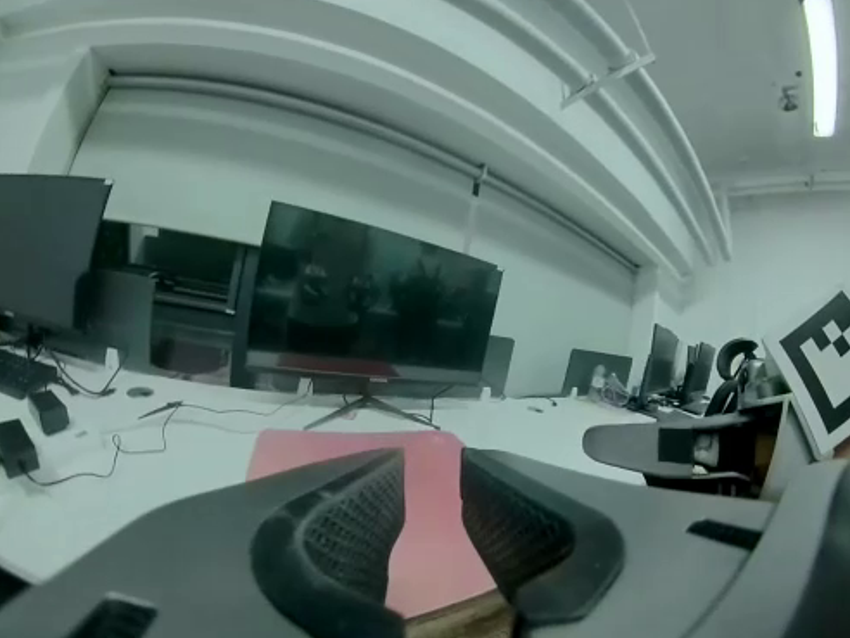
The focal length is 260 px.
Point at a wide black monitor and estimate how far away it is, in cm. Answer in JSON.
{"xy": [348, 298], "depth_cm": 58.0}
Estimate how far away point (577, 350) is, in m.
1.252
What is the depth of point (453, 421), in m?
0.736
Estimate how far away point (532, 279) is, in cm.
145.4
